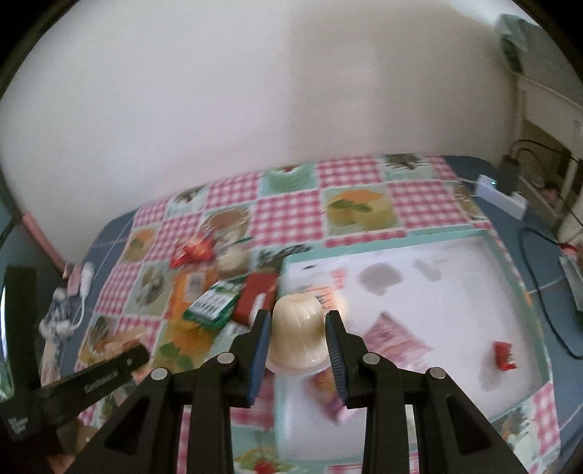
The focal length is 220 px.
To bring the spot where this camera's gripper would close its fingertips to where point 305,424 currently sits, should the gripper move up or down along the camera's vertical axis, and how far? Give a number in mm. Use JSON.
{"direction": "down", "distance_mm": 120}

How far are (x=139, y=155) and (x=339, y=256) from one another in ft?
1.90

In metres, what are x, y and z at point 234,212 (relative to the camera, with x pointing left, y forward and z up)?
(0.116, 0.411, 0.086)

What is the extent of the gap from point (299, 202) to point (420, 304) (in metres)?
0.26

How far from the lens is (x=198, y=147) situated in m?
0.45

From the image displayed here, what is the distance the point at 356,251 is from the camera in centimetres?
26.5

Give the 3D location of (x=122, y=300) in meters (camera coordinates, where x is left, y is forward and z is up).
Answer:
(0.332, 0.332, -0.083)

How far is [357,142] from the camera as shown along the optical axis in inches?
16.80

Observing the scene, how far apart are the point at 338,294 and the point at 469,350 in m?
0.16

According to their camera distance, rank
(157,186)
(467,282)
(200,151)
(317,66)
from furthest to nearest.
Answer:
(157,186)
(200,151)
(317,66)
(467,282)

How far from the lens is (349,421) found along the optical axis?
16.1cm

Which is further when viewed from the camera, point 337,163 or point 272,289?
point 337,163

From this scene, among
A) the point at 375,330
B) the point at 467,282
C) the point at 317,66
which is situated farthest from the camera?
the point at 317,66

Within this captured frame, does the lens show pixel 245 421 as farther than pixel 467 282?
No

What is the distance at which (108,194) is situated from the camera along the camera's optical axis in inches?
21.07

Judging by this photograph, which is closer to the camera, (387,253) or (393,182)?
(387,253)

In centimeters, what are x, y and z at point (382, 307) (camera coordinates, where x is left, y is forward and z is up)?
(-9.6, 23.1, -5.5)

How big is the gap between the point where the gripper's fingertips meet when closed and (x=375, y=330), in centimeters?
8.5

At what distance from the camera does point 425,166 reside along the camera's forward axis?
0.38 meters

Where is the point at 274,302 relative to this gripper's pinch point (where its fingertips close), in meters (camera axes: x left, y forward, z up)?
(0.024, 0.116, -0.014)

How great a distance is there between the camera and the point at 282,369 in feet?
0.40

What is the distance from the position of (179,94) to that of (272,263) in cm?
43.9

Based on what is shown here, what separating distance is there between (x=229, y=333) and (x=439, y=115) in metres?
0.58

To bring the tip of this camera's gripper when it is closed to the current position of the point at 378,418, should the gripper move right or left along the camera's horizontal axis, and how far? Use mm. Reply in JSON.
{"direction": "right", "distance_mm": 22}

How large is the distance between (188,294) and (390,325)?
0.760ft

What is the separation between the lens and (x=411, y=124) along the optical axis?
0.38 meters

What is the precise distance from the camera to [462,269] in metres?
0.23
